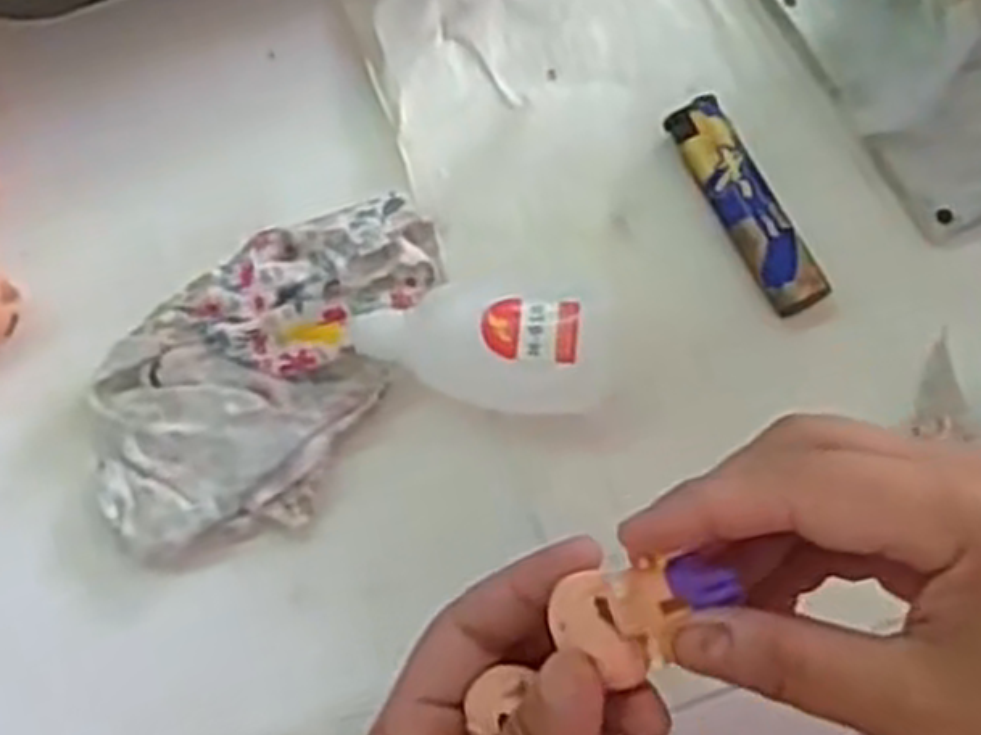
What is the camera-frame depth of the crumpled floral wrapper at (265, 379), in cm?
41.7
